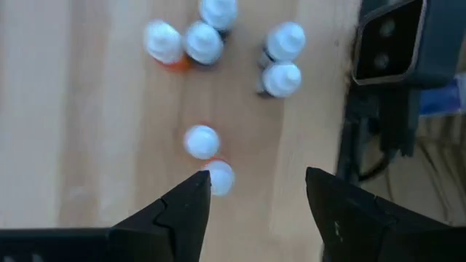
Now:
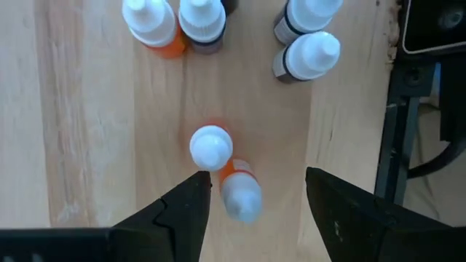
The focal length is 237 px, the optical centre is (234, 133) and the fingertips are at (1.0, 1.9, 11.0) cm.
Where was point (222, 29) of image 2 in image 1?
[219, 55]
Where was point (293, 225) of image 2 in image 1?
[265, 215]
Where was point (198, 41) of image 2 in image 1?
[199, 62]
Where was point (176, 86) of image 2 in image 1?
[177, 95]
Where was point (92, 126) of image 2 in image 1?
[104, 122]
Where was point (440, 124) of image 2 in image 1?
[380, 139]
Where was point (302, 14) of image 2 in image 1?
[275, 49]
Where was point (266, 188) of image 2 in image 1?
[241, 178]
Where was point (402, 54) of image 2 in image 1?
[354, 84]
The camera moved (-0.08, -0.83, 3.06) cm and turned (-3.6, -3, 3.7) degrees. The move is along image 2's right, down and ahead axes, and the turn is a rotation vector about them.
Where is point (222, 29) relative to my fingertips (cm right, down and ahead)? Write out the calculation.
In image 1: (219, 55)
Lens distortion: small
With the camera's turn undone = (219, 55) rotated by (3.6, 3, -3.7) degrees = (226, 39)
Shift in y = 39 - 29 = 10 px
Pixels from centre = 39 - 133 = -94 px
Depth = (focal length * move down - pixels from centre * move ahead) / shift = (237 * (-0.83) - (-94) * 3.06) / 10 = (-196.71 - (-287.64)) / 10 = 90.93 / 10 = 9.1 cm
Right of the camera = (x - centre x) * depth / focal length = (222 - 234) * 9.1 / 237 = -0.5 cm
Down from the camera = (y - centre y) * depth / focal length = (29 - 133) * 9.1 / 237 = -4.0 cm
Offset = (right, down, depth) - fingertips = (-0.5, -4.0, 9.1) - (1.0, 1.9, 11.0) = (-1.5, -5.9, -1.9) cm
If I closed now, would that point be between the fingertips? no
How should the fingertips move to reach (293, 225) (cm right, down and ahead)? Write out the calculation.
In image 1: (265, 215)
Lens distortion: small
With the camera's turn undone = (265, 215) rotated by (3.6, 3, -3.7) degrees = (282, 197)
Shift in y = 197 - 225 = -28 px
Pixels from centre = 197 - 133 = 64 px
Depth = (focal length * move down - pixels from centre * move ahead) / shift = (237 * (-0.83) - 64 * 3.06) / (-28) = (-196.71 - 195.84) / (-28) = -392.55 / (-28) = 14.0 cm
Right of the camera = (x - centre x) * depth / focal length = (293 - 234) * 14.0 / 237 = 3.5 cm
Down from the camera = (y - centre y) * depth / focal length = (225 - 133) * 14.0 / 237 = 5.4 cm
Offset = (right, down, depth) - fingertips = (3.5, 5.4, 14.0) - (1.0, 1.9, 11.0) = (2.5, 3.5, 3.0) cm
If I closed now, would that point be between the fingertips? no
